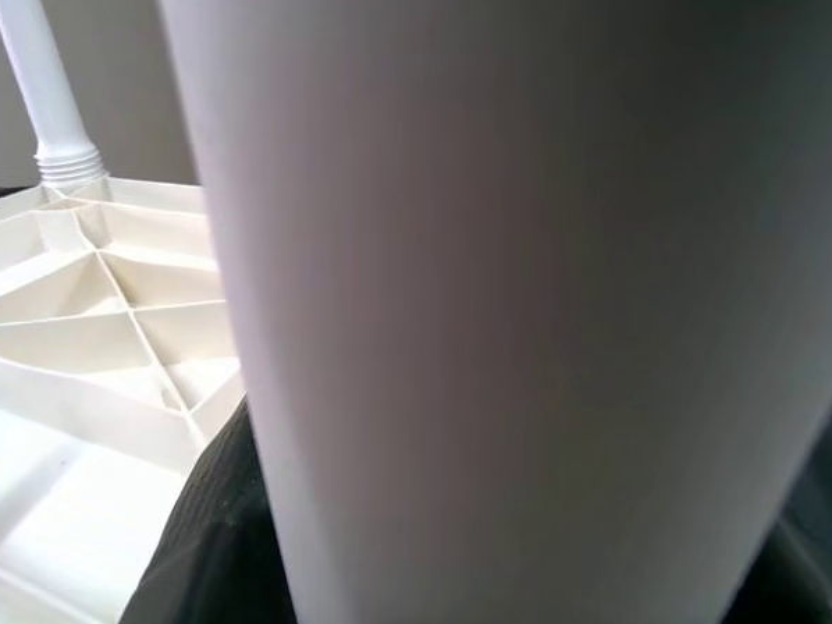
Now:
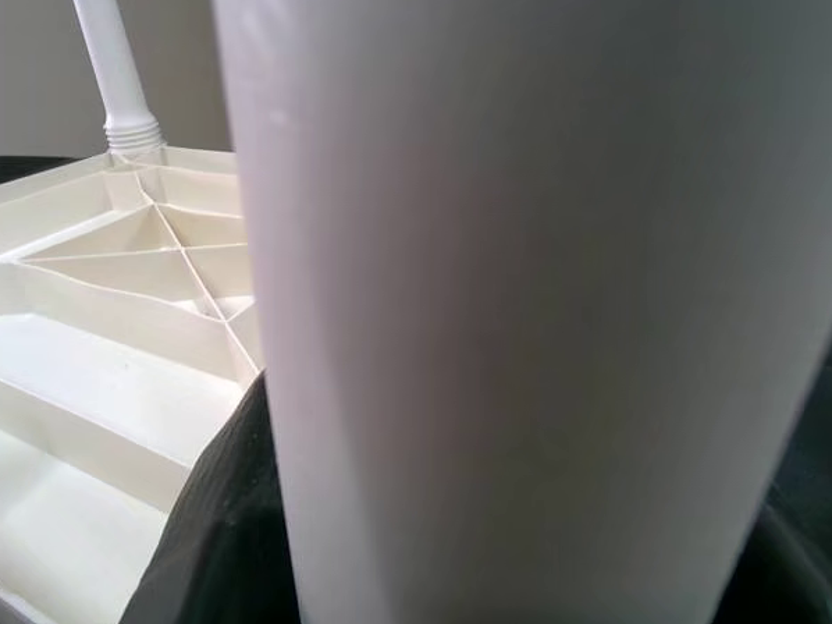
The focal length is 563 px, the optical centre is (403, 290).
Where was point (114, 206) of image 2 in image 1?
[48, 254]
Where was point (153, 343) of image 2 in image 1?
[98, 440]
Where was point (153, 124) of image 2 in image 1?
[93, 153]
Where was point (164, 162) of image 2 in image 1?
[108, 197]
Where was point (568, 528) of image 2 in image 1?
out of view
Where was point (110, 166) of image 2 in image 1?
[43, 203]
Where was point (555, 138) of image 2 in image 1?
out of view
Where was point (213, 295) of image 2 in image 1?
[170, 372]
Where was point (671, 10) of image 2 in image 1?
out of view
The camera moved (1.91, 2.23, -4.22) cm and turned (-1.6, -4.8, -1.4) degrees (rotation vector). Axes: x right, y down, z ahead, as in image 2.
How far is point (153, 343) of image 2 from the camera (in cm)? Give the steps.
Match in image 1: (98, 440)
Lens distortion: small
Corrected for the turn = (98, 440) rotated by (1.6, 4.8, 1.4) degrees = (155, 411)
Shift in y = 411 - 343 = 68 px
Pixels from centre = 411 - 290 = 121 px
Depth = (focal length × move down - pixels from centre × move ahead) / shift = (563 × 2.23 - 121 × (-4.22)) / 68 = (1255.49 - (-510.62)) / 68 = 1766.11 / 68 = 26.0 cm
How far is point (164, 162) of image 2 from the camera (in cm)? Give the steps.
Match in image 1: (108, 197)
Lens distortion: small
Corrected for the turn = (108, 197) rotated by (1.6, 4.8, 1.4) degrees = (167, 178)
Shift in y = 178 - 162 = 16 px
Pixels from centre = 178 - 290 = -112 px
Depth = (focal length × move down - pixels from centre × move ahead) / shift = (563 × 2.23 - (-112) × (-4.22)) / 16 = (1255.49 - 472.64) / 16 = 782.85 / 16 = 48.9 cm
